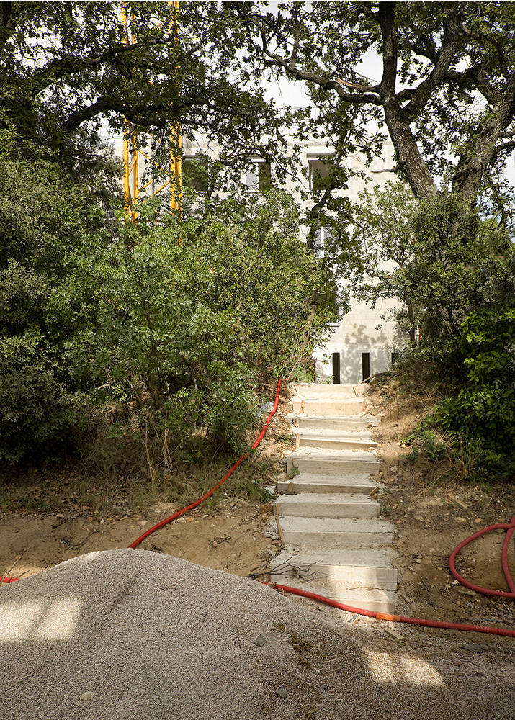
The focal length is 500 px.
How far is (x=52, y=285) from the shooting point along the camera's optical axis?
18.6 feet

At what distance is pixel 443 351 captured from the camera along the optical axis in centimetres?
645

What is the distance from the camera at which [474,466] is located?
563cm

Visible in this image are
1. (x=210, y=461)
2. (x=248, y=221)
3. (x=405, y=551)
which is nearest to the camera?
(x=405, y=551)

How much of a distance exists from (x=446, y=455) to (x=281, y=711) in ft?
12.9

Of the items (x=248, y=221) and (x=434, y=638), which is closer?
(x=434, y=638)

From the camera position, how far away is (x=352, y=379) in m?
15.6

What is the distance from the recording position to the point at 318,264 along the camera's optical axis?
8.80m

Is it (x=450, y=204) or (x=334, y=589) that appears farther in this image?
(x=450, y=204)

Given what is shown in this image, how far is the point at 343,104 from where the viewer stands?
407 inches

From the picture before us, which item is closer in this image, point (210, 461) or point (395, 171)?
point (210, 461)

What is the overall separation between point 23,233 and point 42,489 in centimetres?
287

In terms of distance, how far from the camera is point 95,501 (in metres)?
5.47

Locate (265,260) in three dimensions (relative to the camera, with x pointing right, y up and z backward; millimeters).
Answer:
(119, 1500, -7504)

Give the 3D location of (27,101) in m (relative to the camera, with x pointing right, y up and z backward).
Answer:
(-3.33, 3.74, -7.22)

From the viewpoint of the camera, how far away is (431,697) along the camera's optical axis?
2875 millimetres

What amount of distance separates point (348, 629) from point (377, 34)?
32.9 feet

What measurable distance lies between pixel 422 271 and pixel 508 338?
176 cm

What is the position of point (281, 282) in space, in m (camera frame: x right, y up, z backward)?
(0.36, 1.17, -7.54)

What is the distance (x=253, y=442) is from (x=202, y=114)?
21.8 ft

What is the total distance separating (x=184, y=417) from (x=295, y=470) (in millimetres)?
1564

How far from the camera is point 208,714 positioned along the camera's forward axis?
2.62m

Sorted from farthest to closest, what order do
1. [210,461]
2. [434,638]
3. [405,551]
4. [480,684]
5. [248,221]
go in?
[248,221] → [210,461] → [405,551] → [434,638] → [480,684]
